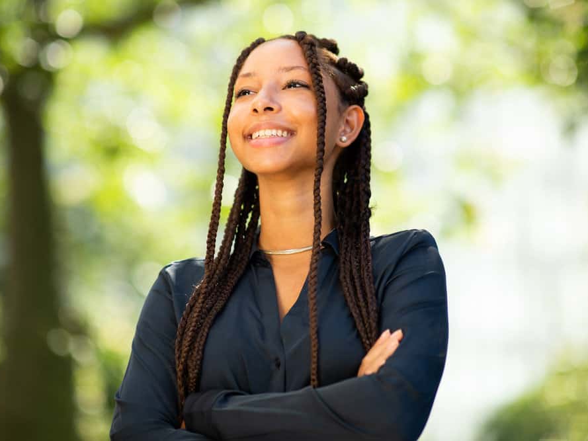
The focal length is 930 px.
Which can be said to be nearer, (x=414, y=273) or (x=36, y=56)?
(x=414, y=273)

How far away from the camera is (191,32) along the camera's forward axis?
10573 millimetres

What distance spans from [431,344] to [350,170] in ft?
2.20

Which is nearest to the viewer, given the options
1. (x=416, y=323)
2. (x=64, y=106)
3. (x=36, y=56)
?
(x=416, y=323)

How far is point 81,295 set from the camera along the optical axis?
18.1 metres

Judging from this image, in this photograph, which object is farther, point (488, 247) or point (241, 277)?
point (488, 247)

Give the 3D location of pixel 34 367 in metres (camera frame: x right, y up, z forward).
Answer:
(-2.32, -1.31, 8.25)

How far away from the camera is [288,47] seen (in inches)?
107

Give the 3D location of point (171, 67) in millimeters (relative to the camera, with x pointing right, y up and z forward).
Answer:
(-1375, 1716, 10383)

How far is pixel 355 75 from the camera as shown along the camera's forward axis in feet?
9.32

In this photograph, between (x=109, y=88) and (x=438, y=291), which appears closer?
(x=438, y=291)

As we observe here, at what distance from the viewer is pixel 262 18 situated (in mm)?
9278

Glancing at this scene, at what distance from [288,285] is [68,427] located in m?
6.25

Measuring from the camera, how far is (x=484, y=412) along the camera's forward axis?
12.9 metres

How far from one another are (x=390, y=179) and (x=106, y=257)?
35.0 feet

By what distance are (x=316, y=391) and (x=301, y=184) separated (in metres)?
0.65

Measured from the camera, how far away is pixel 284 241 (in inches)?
106

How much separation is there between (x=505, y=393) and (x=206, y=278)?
12120 mm

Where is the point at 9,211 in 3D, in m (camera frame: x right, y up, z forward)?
(-2.65, 0.08, 8.59)

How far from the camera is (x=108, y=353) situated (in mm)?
10975

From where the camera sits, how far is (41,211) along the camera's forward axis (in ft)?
28.3

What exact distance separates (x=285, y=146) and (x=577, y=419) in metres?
8.09

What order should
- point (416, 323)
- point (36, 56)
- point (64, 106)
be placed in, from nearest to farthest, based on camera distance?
point (416, 323) < point (36, 56) < point (64, 106)
